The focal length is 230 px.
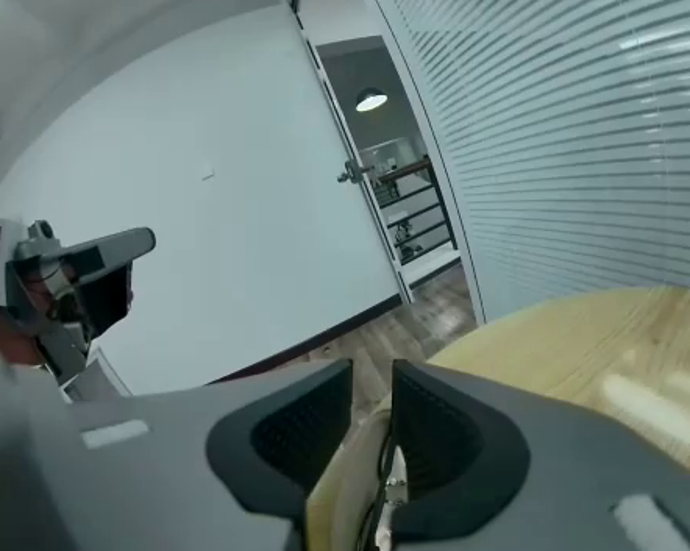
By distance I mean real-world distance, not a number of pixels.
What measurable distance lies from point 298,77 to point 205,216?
3.664ft

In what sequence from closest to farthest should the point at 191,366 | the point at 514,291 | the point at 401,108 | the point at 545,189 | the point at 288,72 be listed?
1. the point at 545,189
2. the point at 514,291
3. the point at 288,72
4. the point at 191,366
5. the point at 401,108

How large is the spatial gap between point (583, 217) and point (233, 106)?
5.945ft

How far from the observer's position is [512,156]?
1.347 feet

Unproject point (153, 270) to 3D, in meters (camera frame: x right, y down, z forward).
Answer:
(-1.340, 0.001, 1.442)

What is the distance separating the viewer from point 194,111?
120.5 cm

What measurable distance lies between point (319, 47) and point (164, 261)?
1.990 m

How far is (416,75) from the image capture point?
0.522 metres

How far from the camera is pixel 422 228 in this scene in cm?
220.2

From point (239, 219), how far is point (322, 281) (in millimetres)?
699

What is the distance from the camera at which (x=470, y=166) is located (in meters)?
0.547

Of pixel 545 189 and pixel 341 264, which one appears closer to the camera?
pixel 545 189

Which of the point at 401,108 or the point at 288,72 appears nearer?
the point at 288,72

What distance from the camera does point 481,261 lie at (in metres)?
0.708

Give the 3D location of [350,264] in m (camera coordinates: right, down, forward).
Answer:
(0.038, -0.077, 1.677)

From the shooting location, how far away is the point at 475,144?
0.493m

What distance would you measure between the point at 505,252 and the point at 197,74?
2.018 meters

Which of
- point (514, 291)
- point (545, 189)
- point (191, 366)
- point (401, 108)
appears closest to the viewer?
point (545, 189)

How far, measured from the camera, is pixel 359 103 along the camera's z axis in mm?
2750

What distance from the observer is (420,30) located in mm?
406

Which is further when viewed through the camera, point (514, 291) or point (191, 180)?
point (191, 180)

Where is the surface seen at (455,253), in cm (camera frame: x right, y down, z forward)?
(104.1, -19.3, 207.6)

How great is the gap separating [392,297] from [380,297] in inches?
4.05
